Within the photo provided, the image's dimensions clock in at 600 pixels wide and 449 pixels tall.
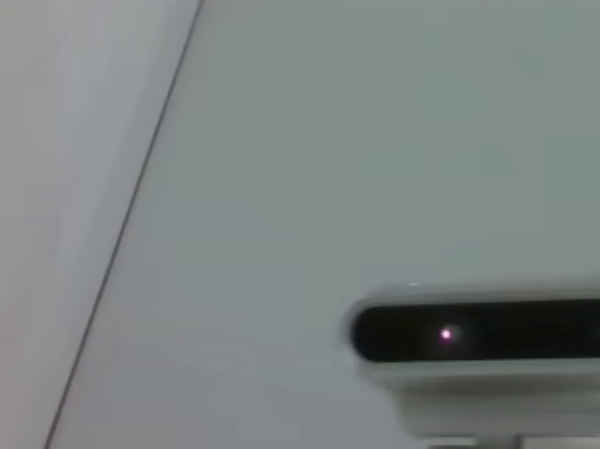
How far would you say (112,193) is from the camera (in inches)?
33.88

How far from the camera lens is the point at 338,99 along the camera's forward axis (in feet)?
2.861

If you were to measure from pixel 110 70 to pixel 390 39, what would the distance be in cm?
20.7

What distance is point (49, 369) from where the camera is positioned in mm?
841

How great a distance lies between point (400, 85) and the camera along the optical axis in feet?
2.834

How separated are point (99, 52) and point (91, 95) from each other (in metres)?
0.029

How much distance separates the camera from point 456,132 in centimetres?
84.7

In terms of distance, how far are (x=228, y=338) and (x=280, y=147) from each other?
0.473 ft

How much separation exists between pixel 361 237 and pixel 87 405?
226 millimetres

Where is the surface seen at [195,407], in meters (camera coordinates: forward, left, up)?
(0.847, 0.072, -0.128)

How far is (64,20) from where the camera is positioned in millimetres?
747

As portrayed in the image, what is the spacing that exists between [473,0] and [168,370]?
35.1cm

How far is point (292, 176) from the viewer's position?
2.843 ft

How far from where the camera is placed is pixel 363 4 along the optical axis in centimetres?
88.4

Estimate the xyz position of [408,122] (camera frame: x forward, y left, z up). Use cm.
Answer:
(85.7, -7.9, 7.5)

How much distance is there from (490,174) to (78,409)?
0.337m

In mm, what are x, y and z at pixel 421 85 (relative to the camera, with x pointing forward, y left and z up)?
(860, -89, 103)

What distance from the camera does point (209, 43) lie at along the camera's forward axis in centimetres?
90.4
